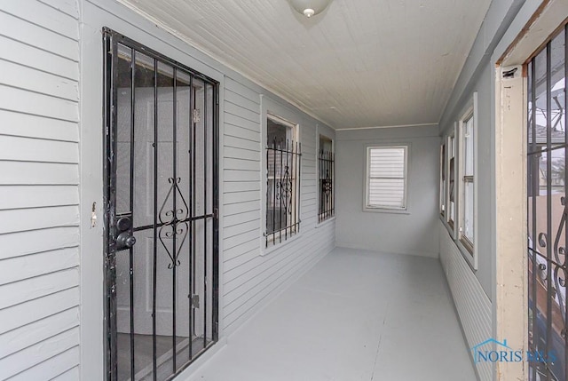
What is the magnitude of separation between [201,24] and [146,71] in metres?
0.48

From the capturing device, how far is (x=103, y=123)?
5.04 ft

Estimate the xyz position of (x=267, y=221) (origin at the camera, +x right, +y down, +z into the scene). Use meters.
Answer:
(-0.20, 0.37, 3.54)

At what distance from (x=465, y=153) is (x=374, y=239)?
10.3ft

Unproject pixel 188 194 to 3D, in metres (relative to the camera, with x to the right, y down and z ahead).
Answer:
(-0.74, 0.03, 2.28)

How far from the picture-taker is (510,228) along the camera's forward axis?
158 centimetres

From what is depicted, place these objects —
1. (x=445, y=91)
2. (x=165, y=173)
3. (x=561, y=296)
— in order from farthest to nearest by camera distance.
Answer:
1. (x=445, y=91)
2. (x=165, y=173)
3. (x=561, y=296)

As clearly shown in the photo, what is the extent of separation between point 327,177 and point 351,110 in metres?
1.63

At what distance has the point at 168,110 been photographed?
7.13 ft

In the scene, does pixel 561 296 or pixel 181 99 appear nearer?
pixel 561 296

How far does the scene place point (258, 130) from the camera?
10.3 ft

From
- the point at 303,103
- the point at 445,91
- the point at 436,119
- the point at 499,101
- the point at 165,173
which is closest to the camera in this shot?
the point at 499,101

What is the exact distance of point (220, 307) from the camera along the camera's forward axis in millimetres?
2533

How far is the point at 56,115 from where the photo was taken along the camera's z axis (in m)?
1.35

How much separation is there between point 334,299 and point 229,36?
9.76ft

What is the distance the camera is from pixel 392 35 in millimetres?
2072

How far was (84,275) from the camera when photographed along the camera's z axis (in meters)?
1.47

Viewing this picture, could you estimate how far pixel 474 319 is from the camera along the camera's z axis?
224 centimetres

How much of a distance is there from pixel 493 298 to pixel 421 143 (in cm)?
431

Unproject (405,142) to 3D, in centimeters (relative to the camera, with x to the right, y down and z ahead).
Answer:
(233, -92, 564)

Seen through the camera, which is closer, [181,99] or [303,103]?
[181,99]

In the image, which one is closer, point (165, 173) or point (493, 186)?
point (493, 186)

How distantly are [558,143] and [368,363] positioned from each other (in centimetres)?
195
